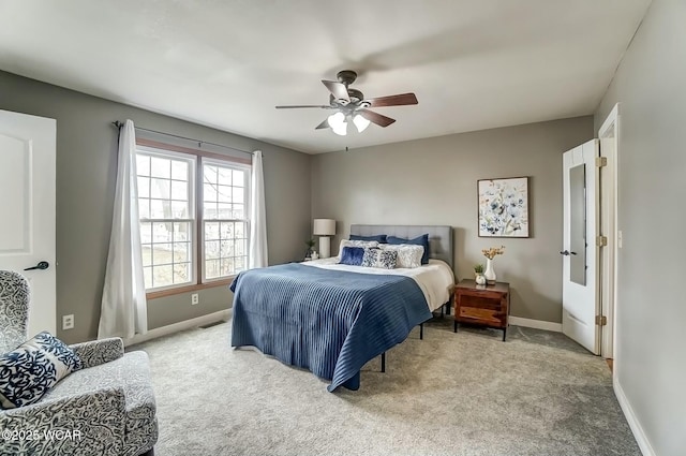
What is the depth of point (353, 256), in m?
4.316
